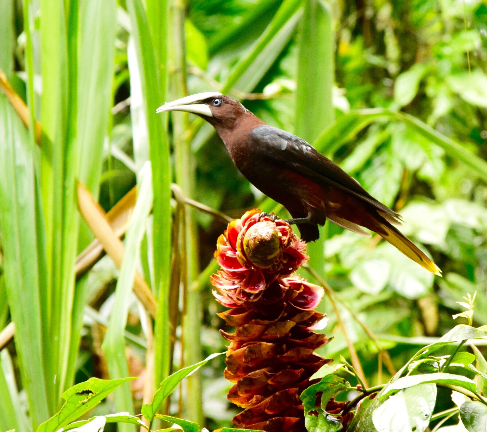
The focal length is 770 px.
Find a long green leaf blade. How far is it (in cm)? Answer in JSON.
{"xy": [170, 387], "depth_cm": 82.6}
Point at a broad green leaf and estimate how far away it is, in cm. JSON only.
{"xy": [428, 380], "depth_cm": 76.4}
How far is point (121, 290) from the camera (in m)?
1.08
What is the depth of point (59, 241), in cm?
106.9
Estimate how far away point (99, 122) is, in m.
1.13
